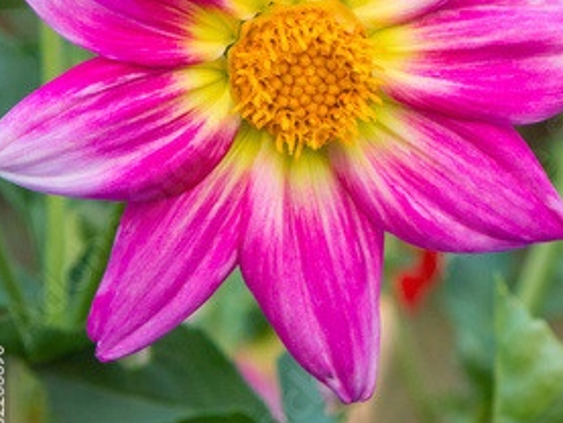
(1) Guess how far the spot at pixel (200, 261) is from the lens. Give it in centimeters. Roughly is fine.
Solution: 25
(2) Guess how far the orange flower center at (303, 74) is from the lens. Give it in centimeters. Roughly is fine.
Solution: 27
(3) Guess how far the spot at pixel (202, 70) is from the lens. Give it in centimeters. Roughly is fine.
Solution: 27
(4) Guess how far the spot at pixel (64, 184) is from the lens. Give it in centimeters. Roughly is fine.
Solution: 24
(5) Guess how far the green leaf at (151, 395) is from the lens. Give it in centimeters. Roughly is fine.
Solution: 30
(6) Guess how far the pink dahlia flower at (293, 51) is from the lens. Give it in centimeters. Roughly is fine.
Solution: 27
